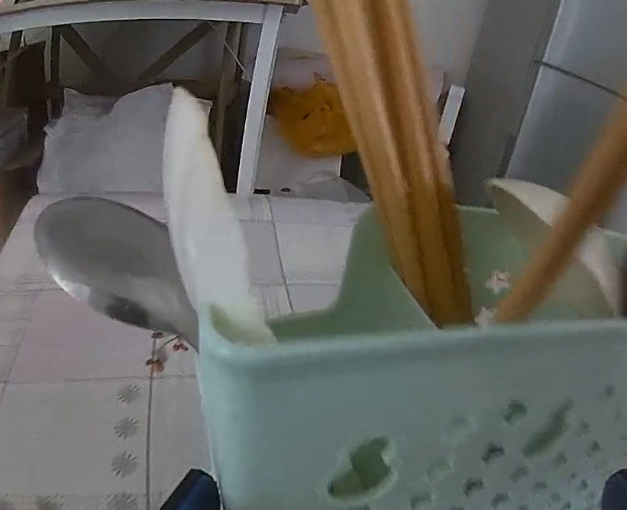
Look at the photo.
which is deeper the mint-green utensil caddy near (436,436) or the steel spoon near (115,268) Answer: The steel spoon
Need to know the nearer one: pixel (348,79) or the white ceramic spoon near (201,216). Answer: The white ceramic spoon near (201,216)
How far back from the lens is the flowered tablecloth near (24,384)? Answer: 9.4 inches
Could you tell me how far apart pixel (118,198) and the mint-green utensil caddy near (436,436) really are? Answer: 17.4 inches
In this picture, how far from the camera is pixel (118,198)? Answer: 18.1 inches
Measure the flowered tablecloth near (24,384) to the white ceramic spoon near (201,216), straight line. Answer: 9.3 inches
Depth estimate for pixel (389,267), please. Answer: 5.6 inches
